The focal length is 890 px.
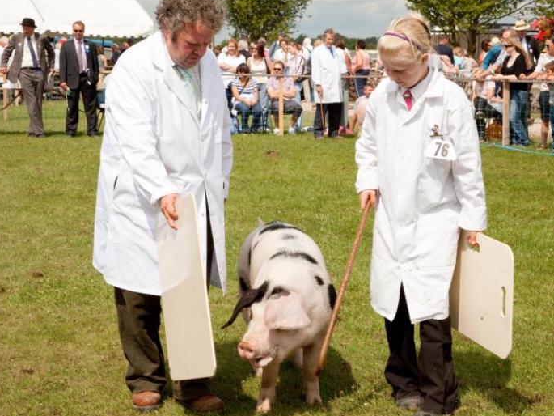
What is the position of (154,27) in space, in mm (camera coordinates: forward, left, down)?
(33259, 4568, -6691)

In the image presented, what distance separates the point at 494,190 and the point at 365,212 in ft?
22.5

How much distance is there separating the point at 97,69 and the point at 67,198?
7.74 meters

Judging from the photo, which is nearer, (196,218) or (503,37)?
(196,218)

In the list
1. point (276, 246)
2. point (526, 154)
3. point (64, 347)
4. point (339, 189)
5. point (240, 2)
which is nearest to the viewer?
point (276, 246)

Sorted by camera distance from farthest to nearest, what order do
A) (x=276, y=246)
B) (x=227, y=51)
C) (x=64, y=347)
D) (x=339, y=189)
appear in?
(x=227, y=51), (x=339, y=189), (x=64, y=347), (x=276, y=246)

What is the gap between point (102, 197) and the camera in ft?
15.7

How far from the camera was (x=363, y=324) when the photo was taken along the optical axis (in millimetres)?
6357

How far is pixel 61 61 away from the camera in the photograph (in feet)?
59.6

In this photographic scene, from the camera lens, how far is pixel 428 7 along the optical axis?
52.8 m

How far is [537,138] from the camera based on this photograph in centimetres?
1673

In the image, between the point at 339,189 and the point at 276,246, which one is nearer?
the point at 276,246

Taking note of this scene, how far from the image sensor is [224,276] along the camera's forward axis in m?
4.99

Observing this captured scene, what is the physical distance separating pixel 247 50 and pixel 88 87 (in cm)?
770

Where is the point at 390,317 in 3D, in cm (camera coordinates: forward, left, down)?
(469, -60, 58)

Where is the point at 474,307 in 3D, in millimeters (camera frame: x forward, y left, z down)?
(4564, -1016, 510)

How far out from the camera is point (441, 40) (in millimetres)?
22257

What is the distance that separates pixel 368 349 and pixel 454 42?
156 ft

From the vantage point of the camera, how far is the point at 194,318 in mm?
4219

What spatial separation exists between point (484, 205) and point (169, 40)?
1.80 metres

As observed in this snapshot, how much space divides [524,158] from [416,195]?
9.91 meters

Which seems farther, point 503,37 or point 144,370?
point 503,37

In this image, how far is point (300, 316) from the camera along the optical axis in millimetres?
4444
